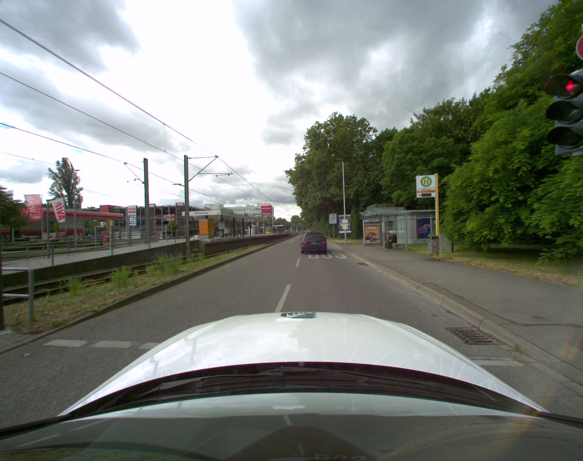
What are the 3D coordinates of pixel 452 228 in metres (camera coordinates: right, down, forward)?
(7.03, -0.02, 9.78)

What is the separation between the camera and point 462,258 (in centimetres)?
883

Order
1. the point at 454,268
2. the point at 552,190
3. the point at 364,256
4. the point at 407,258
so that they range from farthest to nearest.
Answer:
1. the point at 364,256
2. the point at 407,258
3. the point at 454,268
4. the point at 552,190

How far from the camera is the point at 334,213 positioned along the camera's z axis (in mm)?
39682

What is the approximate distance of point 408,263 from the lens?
8462 millimetres

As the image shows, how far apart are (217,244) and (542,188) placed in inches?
820

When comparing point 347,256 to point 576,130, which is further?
point 347,256

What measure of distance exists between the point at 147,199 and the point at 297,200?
2659 cm

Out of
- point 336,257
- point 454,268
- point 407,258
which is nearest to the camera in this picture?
point 454,268

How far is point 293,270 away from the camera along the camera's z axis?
849 centimetres

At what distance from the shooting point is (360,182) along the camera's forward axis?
31.7 metres

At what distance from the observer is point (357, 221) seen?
3200cm

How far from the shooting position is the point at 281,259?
39.1 feet

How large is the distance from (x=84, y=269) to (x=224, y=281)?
24.4 ft

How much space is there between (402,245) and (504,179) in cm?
973

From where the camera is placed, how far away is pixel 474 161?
305 inches

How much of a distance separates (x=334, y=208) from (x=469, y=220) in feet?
103

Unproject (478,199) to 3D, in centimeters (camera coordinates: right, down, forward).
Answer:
(733, -115, 875)

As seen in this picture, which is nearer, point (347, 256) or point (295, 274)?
point (295, 274)

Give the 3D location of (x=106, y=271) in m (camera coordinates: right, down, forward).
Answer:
(-8.41, 1.87, 9.72)

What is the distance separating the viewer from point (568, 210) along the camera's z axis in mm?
5214

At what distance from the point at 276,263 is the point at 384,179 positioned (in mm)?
22253
